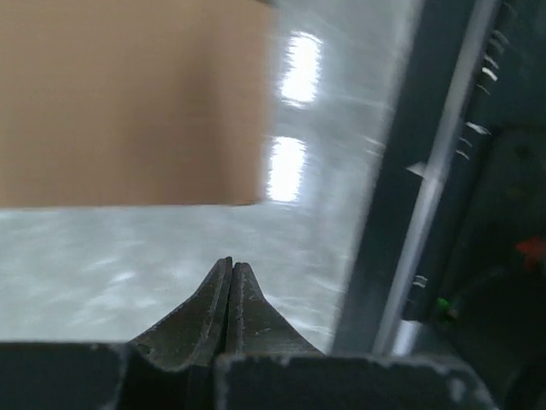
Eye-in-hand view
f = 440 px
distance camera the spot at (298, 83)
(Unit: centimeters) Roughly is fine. Looks like 19 cm.
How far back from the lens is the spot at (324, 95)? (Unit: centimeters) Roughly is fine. 20 cm, roughly.
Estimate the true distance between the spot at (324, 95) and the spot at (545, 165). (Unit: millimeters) approx 116 mm
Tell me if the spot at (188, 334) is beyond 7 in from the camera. nope
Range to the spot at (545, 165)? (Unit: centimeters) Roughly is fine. 22 cm from the camera.
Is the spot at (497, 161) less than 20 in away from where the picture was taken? yep
